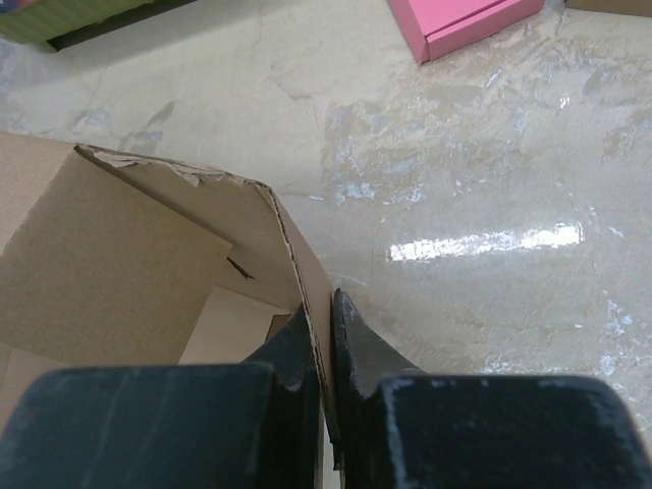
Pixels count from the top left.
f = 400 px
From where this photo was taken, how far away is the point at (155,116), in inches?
14 inches

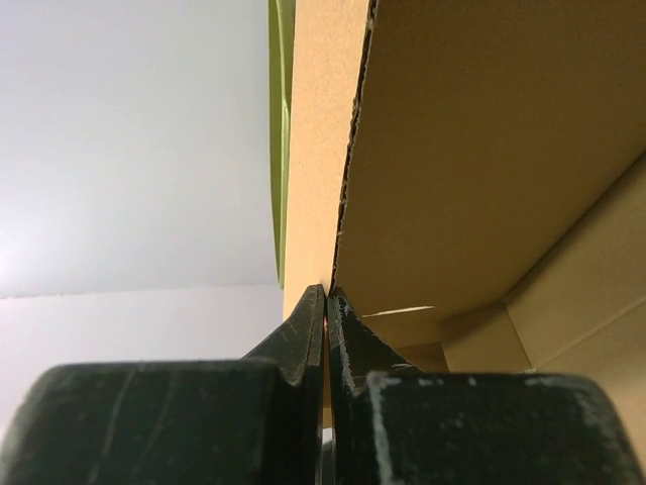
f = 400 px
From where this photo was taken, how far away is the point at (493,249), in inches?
9 inches

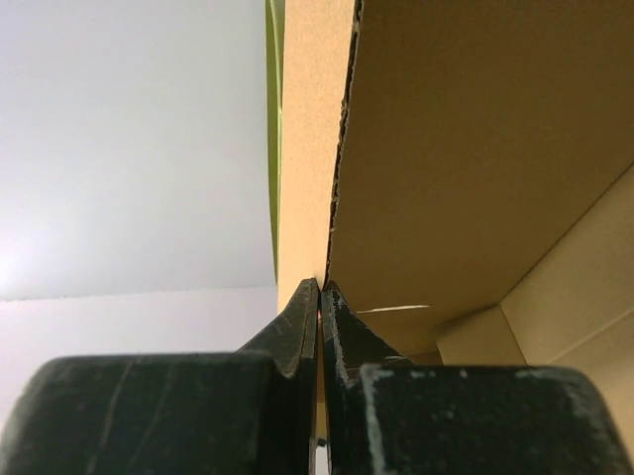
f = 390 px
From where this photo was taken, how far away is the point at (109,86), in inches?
23 inches

